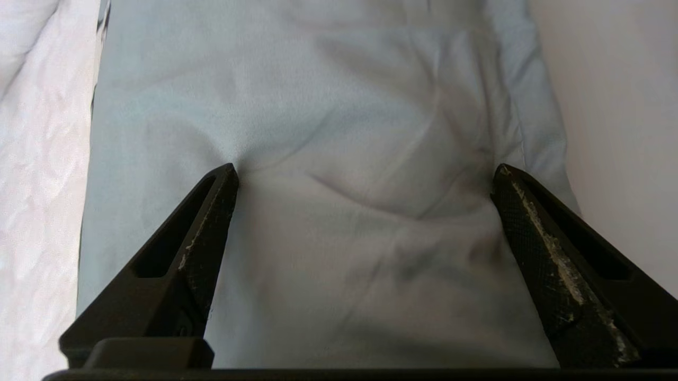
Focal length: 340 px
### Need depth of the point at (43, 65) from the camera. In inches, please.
36.2 inches

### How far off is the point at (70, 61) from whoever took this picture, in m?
0.800 meters

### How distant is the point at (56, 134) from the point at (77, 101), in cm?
11.3 centimeters

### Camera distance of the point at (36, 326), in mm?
646 millimeters

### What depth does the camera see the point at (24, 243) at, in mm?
775 millimeters

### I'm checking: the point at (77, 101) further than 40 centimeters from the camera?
Yes

